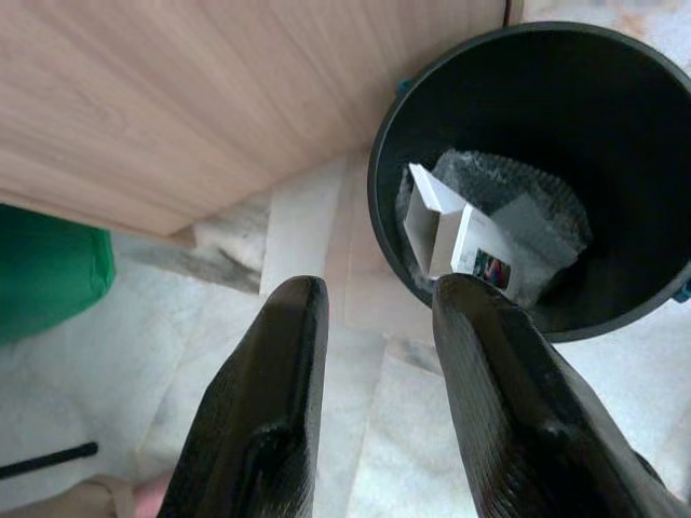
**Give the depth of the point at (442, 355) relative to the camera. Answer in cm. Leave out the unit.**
9.6

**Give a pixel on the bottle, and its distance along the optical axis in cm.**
bottle not found

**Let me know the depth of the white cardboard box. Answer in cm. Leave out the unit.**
40.9

